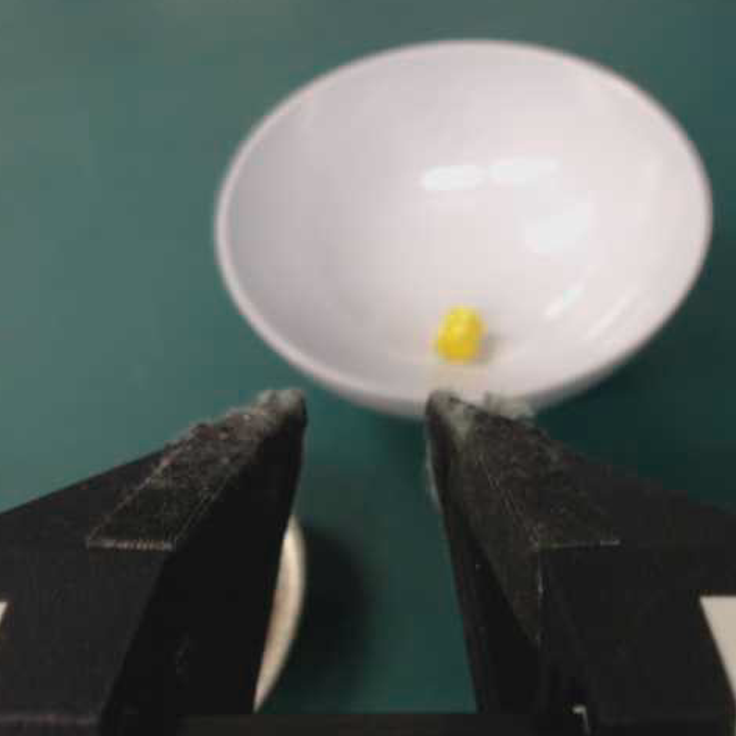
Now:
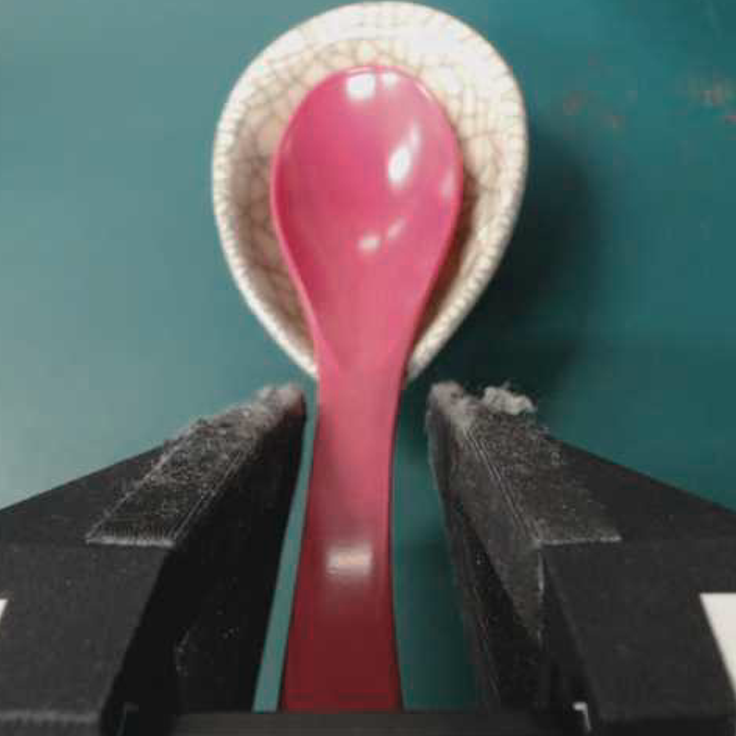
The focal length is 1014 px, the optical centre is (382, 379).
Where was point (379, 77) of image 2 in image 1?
hidden
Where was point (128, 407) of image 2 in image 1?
out of view
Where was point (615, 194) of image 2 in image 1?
[374, 602]
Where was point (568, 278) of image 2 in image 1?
[337, 669]
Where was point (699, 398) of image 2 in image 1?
out of view
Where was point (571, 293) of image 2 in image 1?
[338, 682]
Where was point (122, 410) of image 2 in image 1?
out of view
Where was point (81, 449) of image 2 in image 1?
out of view
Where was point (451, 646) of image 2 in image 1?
out of view
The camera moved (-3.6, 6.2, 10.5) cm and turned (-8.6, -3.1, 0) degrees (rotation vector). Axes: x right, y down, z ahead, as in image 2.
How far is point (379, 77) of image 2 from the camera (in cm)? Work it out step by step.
In image 1: hidden, so can't triangulate
Estimated depth ≈ 20.7 cm
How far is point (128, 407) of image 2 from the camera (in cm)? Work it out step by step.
In image 1: out of view, so can't triangulate
Estimated depth ≈ 21.0 cm
